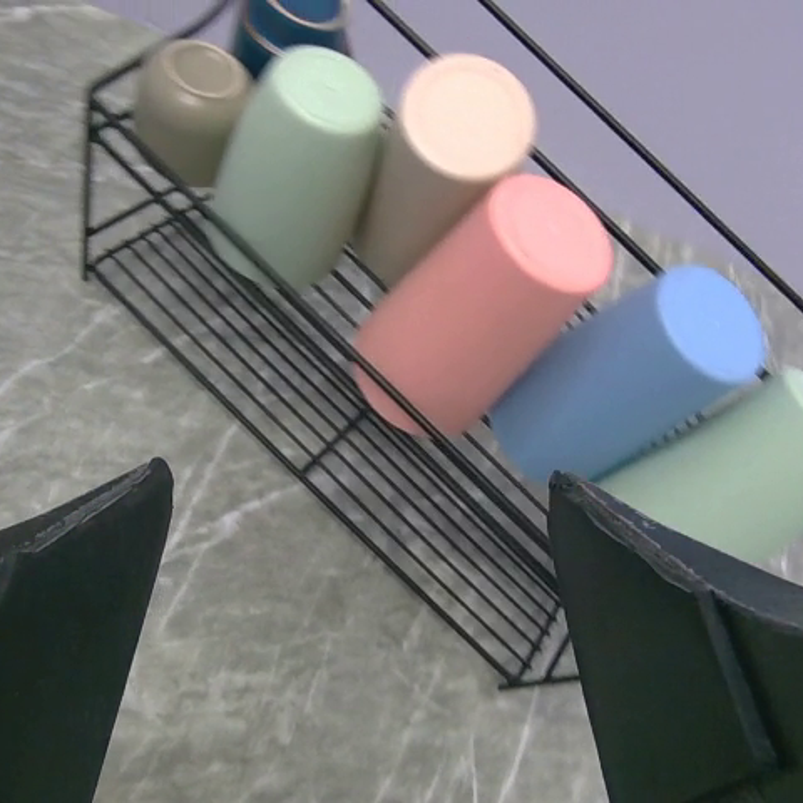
### After rotating the image 360 degrees, is the matte pale-green tumbler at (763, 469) on the right or left of the blue cup at (623, 377)?
right

### Name the side of the blue cup at (623, 377) where the salmon-pink cup at (470, 318) is, right or left.
left

### Which side of the matte pale-green tumbler, right or left from the camera's view, can a gripper come in from sideways with no risk of bumping the beige cup at (194, 84)?
right

